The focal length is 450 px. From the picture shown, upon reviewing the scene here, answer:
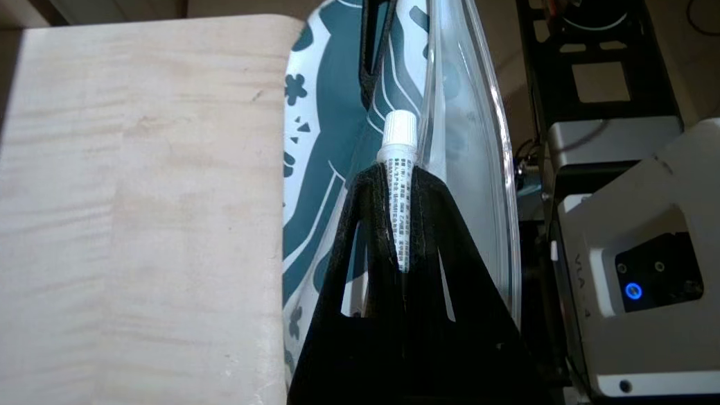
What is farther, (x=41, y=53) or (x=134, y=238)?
(x=41, y=53)

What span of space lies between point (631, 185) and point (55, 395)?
406mm

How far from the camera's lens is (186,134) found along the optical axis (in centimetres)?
29.5

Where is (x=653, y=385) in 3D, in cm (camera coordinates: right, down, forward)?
(27.1, 16.9, 41.5)

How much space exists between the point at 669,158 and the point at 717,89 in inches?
48.48

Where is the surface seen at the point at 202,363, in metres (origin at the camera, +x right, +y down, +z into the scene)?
(-0.088, 0.090, 0.249)

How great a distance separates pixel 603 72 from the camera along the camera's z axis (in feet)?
1.74

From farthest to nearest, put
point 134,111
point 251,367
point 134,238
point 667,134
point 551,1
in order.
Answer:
point 551,1, point 667,134, point 134,111, point 134,238, point 251,367

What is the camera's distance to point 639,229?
1.150ft

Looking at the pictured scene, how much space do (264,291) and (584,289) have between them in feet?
1.07

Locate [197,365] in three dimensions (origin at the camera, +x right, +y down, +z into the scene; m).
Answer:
(-0.090, 0.091, 0.249)

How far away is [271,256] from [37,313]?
13.9 centimetres

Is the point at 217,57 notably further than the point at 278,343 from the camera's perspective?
Yes

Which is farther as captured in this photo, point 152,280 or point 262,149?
point 262,149

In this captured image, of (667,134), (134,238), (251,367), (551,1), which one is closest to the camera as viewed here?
(251,367)

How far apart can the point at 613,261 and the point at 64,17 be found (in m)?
0.53

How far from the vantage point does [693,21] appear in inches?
50.47

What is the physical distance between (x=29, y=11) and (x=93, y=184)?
0.14 meters

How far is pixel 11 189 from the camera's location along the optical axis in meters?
0.28

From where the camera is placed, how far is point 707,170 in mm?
262

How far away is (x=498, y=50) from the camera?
125.0 centimetres

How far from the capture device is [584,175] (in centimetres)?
48.3

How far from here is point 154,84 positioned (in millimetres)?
308
